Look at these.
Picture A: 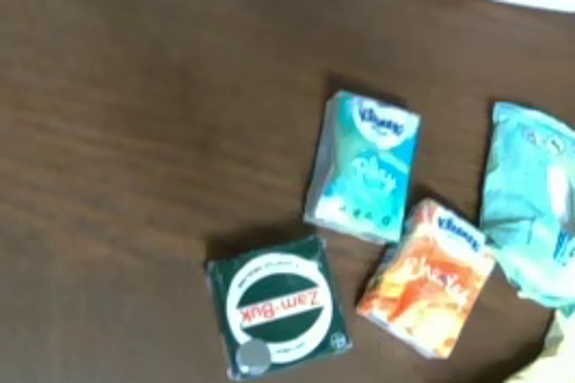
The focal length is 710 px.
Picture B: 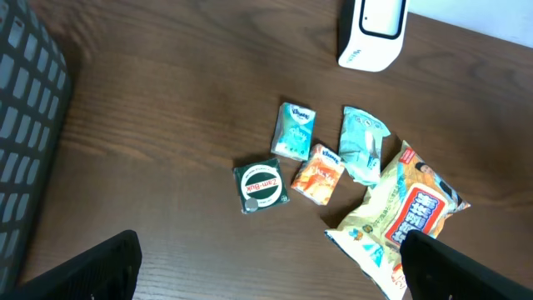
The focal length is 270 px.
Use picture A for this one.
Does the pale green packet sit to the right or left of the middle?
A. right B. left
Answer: A.
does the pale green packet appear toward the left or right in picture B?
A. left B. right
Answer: B.
